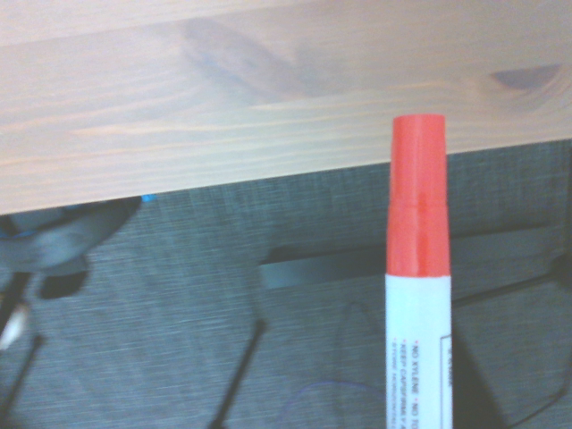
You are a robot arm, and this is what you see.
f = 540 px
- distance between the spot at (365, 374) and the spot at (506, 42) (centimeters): 112.6
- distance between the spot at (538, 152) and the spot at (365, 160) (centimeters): 91.3
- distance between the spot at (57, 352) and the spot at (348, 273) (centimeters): 70.6
